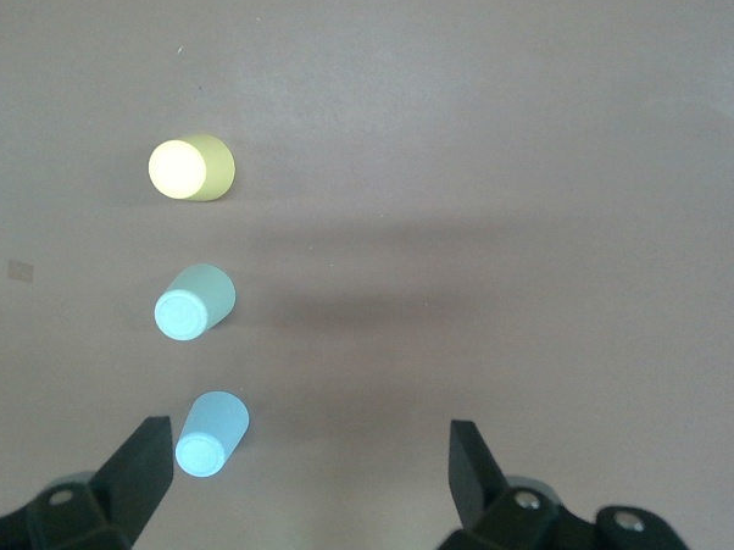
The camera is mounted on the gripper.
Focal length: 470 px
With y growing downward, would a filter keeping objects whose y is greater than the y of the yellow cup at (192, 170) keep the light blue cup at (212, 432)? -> yes
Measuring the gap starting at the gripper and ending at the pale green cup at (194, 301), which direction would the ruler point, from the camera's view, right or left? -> left
